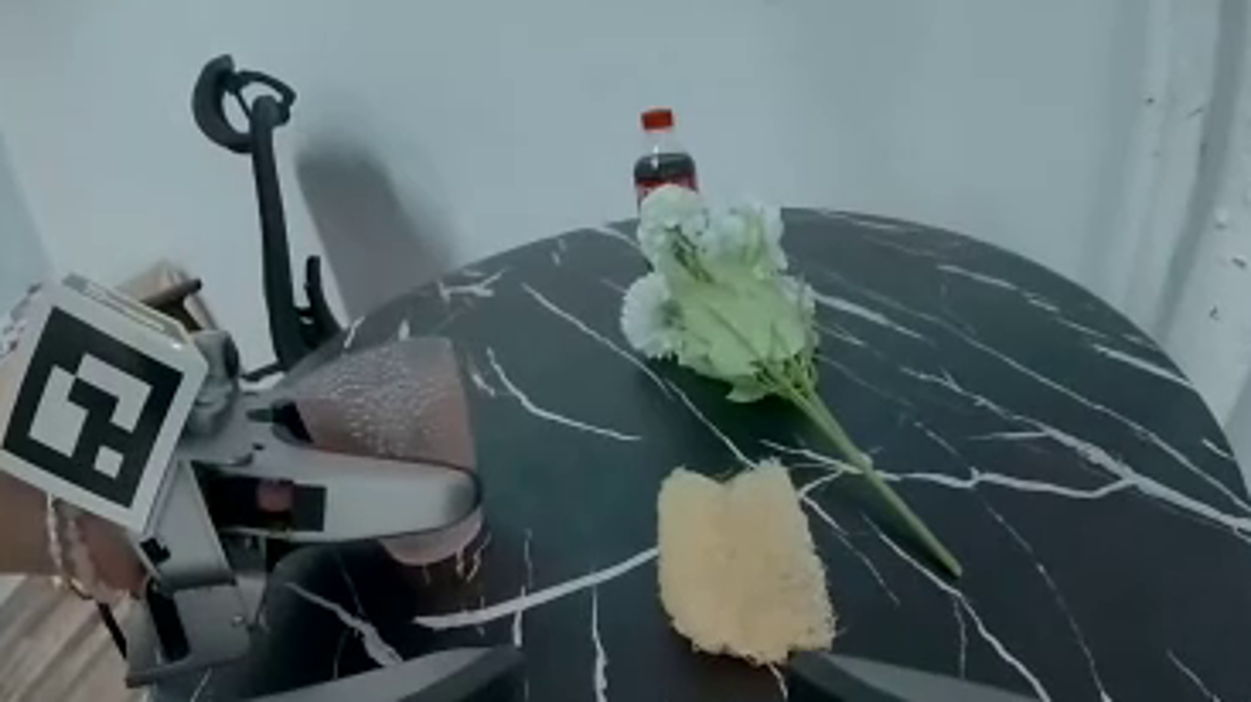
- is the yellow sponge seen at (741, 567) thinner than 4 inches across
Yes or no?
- Yes
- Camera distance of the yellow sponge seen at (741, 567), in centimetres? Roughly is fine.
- 20 centimetres
